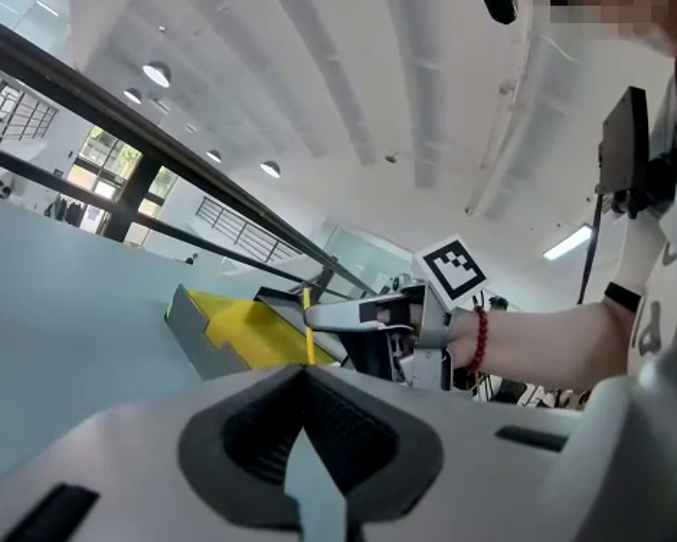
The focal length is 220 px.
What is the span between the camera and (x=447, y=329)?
0.619ft

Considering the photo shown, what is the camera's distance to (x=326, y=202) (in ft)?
15.480

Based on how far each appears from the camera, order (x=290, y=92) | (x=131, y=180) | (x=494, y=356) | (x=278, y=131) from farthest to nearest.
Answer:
(x=278, y=131)
(x=290, y=92)
(x=131, y=180)
(x=494, y=356)

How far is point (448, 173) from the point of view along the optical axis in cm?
338.4

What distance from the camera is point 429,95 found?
220.7 cm

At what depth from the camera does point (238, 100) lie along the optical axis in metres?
3.232

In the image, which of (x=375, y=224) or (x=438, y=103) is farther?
(x=375, y=224)

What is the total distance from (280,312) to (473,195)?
391.8 cm

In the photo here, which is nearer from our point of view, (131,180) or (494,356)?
(494,356)

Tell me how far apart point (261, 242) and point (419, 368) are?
5134mm

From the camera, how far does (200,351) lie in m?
0.194

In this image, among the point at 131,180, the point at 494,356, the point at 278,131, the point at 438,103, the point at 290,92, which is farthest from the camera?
the point at 278,131

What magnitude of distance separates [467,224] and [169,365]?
15.368ft

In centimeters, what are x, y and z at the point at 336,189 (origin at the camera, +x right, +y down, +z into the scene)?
(-2.0, -178.8, 463.0)

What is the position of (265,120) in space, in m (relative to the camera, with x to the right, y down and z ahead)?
(-1.387, -3.067, 3.706)

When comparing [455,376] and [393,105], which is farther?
[393,105]

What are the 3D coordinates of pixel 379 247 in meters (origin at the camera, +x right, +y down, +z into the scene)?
(0.887, -0.507, 4.695)

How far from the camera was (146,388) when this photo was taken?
13.7cm

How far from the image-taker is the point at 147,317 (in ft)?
0.694

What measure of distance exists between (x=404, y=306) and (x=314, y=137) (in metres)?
4.702

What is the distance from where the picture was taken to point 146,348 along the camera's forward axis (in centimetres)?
17.3

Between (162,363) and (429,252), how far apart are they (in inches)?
11.72

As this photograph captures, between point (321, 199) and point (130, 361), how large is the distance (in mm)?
4892
